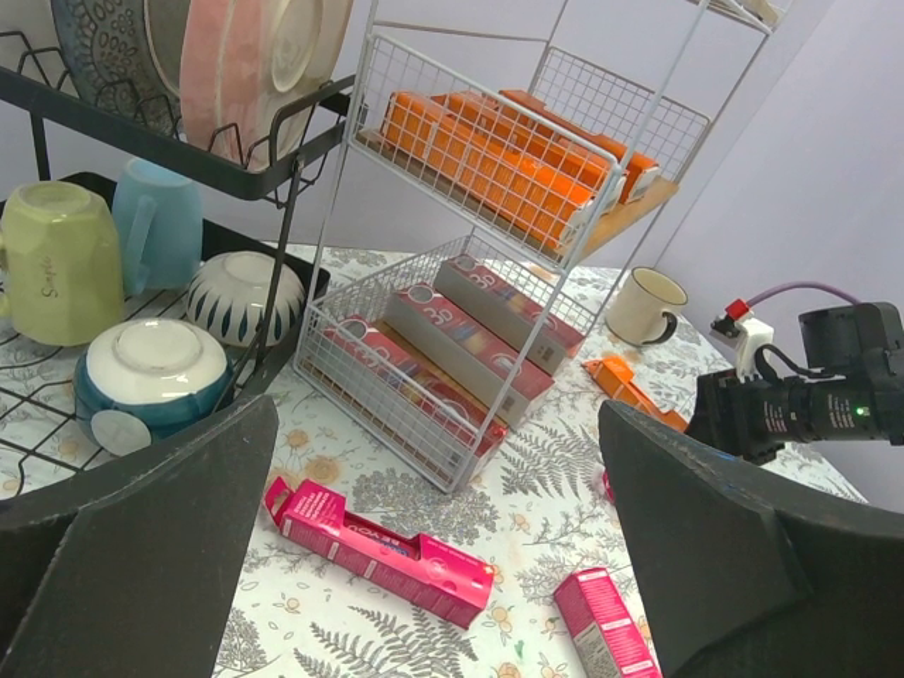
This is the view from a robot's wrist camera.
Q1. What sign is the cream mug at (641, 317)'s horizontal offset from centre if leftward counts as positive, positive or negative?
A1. Negative

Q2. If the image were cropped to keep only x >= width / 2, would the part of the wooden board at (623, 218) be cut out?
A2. No

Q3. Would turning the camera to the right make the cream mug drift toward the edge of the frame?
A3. No

